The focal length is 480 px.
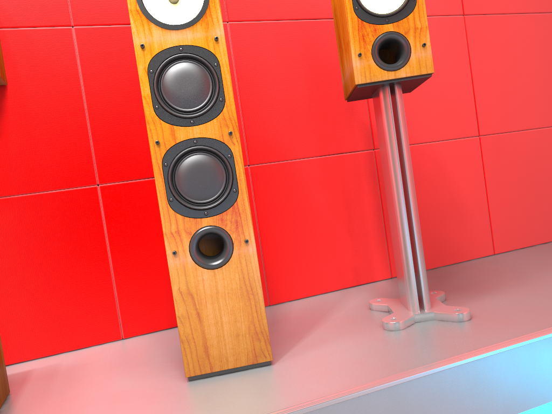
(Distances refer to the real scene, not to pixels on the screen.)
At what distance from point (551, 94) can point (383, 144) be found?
49.1 inches

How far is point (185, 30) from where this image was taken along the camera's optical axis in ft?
3.53

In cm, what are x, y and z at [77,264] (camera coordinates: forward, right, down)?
(149, -62, 18)

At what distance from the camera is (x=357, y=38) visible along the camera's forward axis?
1.22 m

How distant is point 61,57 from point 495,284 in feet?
5.08

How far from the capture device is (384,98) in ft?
4.19

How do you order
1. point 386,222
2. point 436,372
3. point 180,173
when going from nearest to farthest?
point 436,372
point 180,173
point 386,222

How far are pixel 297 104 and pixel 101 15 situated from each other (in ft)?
2.32

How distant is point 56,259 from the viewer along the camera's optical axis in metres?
1.47

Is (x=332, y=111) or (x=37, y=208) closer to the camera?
(x=37, y=208)

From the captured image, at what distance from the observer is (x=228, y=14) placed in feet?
5.41

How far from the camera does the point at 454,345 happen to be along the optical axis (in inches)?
42.6

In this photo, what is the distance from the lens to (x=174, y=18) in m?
1.08

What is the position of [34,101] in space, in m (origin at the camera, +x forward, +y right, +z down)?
(1.46, -0.74, -0.32)

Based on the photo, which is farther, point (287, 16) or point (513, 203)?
point (513, 203)

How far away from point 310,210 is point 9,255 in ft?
3.22

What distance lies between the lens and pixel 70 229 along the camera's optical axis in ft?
4.87

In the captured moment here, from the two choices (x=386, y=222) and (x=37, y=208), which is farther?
(x=386, y=222)

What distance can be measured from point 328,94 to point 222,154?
80 cm

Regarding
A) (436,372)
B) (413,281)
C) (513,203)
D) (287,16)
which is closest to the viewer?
(436,372)

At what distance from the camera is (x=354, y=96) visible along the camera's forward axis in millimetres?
1369

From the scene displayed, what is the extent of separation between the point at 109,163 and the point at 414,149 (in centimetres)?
114

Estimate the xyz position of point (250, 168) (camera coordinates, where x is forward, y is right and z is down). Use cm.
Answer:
(167, -9, -13)
